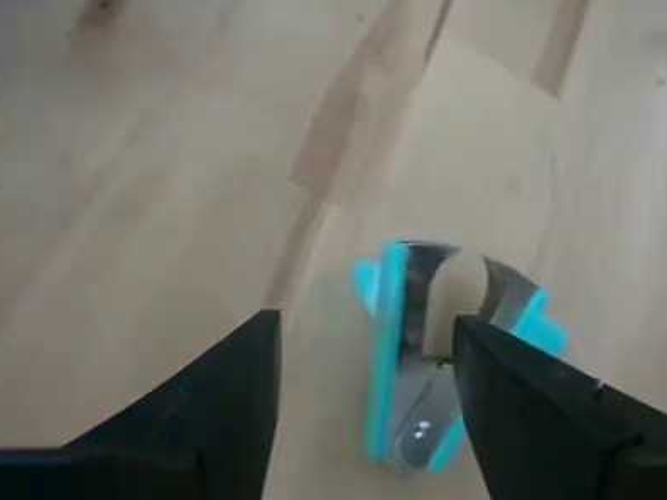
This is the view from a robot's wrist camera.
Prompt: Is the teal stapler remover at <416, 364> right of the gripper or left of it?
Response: Right

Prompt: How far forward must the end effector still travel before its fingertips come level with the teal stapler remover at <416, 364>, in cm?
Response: 2.6 cm

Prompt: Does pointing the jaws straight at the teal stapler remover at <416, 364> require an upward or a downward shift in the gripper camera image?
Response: Down

